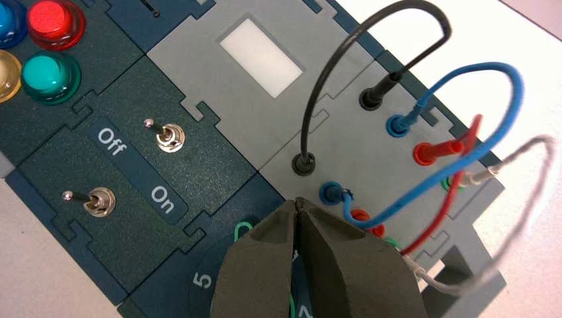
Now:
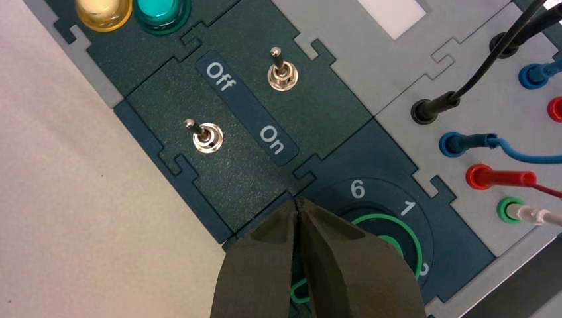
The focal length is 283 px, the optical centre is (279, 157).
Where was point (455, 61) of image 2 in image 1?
[330, 115]
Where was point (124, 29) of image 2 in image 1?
[13, 101]
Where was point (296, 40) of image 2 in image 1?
[182, 103]
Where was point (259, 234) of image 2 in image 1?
on the gripper
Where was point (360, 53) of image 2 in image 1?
[243, 112]
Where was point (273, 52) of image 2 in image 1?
[146, 123]
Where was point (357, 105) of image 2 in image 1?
[242, 161]
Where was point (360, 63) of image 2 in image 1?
[242, 122]
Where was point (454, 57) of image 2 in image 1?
[328, 112]
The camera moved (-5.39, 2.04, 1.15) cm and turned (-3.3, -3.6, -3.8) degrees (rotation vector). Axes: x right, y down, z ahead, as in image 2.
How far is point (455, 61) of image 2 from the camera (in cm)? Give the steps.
Match in image 1: (330, 115)
Lens distortion: small
Without the rotation = (330, 115) rotated by (3.3, 3.6, 3.8) degrees = (353, 102)
Shift in x = 353 - 455 = -102 px
Pixels from centre = 353 - 279 = 74 px
Depth = (focal length * move right - pixels from centre * move ahead) / shift = (283 * (-5.39) - 74 * 1.15) / (-102) = (-1525.37 - 85.1) / (-102) = -1610.47 / (-102) = 15.8 cm
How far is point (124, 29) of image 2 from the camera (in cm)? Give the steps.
Match in image 1: (13, 101)
Lens distortion: small
Without the rotation = (13, 101) rotated by (3.3, 3.6, 3.8) degrees = (46, 71)
Shift in x = 46 - 124 = -78 px
Pixels from centre = 46 - 279 = -233 px
Depth = (focal length * move right - pixels from centre * move ahead) / shift = (283 * (-5.39) - (-233) * 1.15) / (-78) = (-1525.37 - (-267.95)) / (-78) = -1257.42 / (-78) = 16.1 cm
